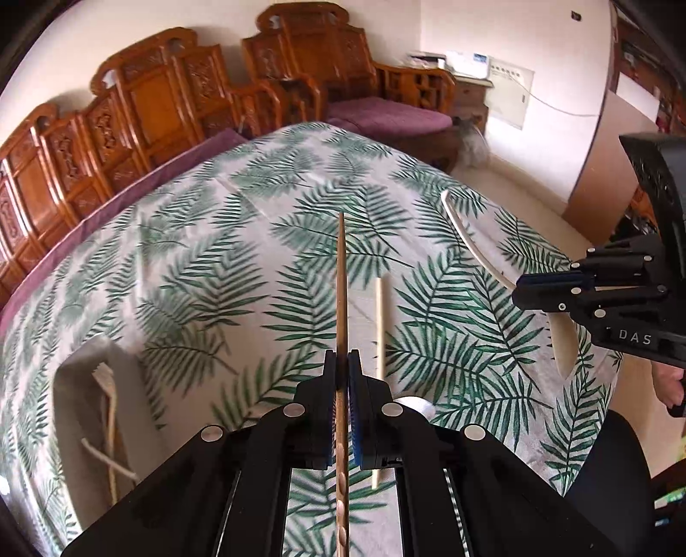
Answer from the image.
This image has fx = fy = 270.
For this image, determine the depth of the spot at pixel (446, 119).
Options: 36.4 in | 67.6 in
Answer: 36.4 in
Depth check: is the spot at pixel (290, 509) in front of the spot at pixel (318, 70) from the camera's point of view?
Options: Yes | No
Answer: Yes
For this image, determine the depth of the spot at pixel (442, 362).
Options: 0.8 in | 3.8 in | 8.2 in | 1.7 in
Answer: 8.2 in
